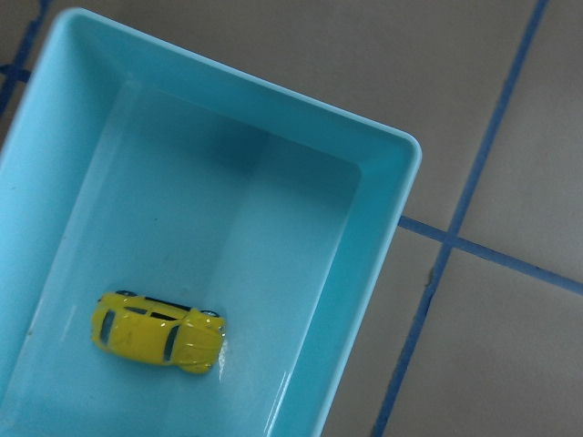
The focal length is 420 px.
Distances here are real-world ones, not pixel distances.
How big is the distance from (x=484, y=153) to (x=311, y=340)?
0.734 feet

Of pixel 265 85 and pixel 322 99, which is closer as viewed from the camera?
pixel 265 85

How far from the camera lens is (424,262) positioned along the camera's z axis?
0.37 meters

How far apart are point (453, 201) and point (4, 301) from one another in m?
0.37

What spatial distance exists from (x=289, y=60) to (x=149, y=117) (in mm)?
129

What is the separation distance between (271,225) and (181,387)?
0.16m

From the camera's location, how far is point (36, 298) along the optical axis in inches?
13.75

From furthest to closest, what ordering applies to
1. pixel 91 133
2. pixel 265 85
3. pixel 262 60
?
1. pixel 262 60
2. pixel 91 133
3. pixel 265 85

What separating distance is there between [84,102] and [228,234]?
14.9 centimetres

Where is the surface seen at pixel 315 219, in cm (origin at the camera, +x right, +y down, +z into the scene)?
(2.0, 0.2, 36.5)

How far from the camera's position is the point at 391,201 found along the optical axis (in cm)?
27.7

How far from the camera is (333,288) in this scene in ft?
1.11

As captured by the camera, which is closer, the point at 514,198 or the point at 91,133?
the point at 91,133

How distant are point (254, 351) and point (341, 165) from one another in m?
0.18

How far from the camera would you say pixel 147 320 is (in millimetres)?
320

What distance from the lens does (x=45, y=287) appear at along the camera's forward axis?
0.35 meters

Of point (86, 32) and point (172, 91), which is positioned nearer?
point (86, 32)

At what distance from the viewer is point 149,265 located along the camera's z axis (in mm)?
357

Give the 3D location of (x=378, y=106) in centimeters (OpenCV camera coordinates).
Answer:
(7.5, -9.7, 37.0)

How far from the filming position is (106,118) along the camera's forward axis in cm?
35.2

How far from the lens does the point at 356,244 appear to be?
0.32 m

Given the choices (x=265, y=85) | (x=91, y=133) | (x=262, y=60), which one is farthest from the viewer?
(x=262, y=60)

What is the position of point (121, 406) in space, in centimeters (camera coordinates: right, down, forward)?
(-14.5, 16.1, 35.7)
